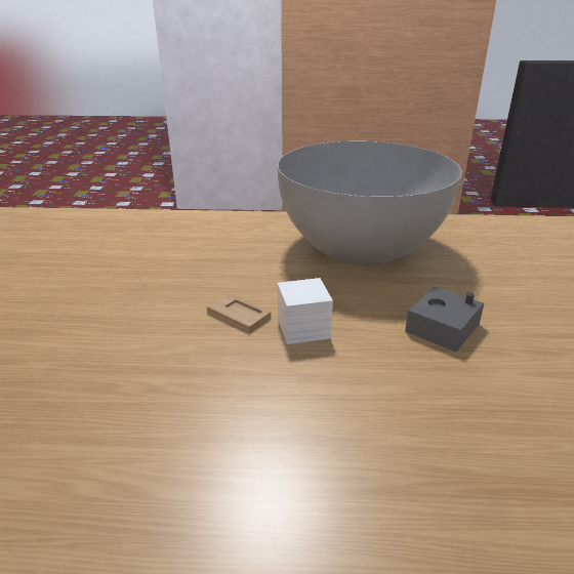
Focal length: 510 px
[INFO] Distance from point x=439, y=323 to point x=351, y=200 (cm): 17.1
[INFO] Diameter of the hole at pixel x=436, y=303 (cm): 1.9
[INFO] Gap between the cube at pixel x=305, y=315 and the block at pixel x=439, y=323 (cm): 8.4
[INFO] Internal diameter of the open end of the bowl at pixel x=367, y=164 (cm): 24.1
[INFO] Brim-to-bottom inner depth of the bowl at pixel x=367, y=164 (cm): 11.7
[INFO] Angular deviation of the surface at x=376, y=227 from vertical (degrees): 14
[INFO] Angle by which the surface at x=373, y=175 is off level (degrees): 70
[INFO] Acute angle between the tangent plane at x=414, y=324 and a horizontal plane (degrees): 90
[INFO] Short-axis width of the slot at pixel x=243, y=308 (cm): 1.9
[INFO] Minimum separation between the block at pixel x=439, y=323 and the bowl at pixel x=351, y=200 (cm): 7.0
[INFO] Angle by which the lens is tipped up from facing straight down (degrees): 59
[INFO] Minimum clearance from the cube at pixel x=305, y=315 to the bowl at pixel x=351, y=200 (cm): 7.9
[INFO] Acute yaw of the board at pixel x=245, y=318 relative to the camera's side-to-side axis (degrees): 38
